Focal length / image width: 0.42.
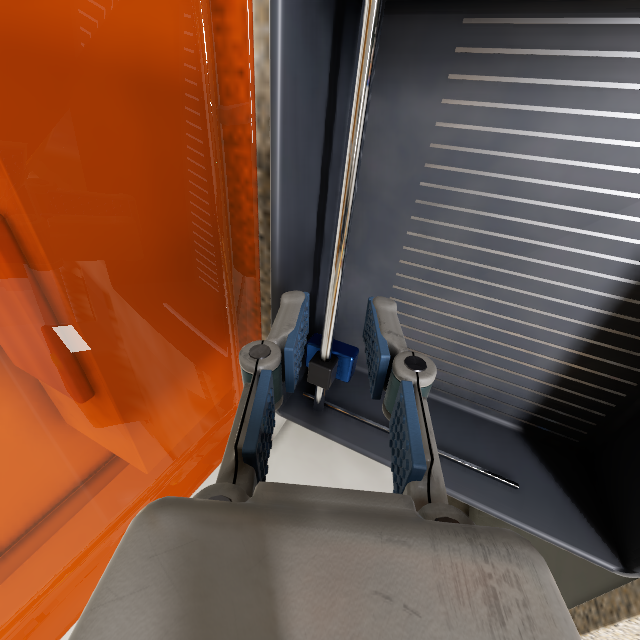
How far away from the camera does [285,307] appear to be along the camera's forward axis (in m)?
0.13

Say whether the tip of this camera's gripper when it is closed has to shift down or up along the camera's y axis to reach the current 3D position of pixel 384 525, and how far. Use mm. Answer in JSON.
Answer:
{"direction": "down", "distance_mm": 29}

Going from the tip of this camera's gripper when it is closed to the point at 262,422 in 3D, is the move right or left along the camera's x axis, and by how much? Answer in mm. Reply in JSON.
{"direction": "left", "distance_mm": 24}

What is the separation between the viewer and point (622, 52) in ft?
0.48

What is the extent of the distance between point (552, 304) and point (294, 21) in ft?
0.77

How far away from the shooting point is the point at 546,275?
0.20 meters

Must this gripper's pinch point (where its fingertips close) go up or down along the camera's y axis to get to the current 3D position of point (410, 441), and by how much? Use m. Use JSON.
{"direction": "down", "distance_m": 0.027}

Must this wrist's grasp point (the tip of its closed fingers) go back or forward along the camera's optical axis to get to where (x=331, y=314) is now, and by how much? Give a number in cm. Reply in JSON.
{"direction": "forward", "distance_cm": 7.1}

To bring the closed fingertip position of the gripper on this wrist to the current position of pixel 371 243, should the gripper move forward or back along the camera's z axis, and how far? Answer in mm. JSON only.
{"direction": "forward", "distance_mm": 111}

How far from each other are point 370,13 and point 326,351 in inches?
7.34

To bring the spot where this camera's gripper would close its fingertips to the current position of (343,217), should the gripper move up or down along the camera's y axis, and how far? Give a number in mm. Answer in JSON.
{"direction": "up", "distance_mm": 65}

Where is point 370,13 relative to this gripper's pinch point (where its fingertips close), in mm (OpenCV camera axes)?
(13, -134, -15)

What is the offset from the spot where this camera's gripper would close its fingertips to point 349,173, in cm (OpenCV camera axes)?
(0.8, -8.4, 2.0)

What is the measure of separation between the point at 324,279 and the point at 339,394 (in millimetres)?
115

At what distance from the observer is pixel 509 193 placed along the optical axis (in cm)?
19.2

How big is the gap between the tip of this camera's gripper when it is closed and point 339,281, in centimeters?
6.5

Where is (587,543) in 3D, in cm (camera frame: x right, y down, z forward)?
(18.5, 15.5, 20.0)

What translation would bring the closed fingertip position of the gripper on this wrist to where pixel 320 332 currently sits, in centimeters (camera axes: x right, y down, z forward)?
(-0.7, 0.8, 17.9)

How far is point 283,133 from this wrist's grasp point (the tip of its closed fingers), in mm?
104

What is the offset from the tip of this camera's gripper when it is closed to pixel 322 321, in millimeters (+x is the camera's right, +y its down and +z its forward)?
(-5, -4, 171)
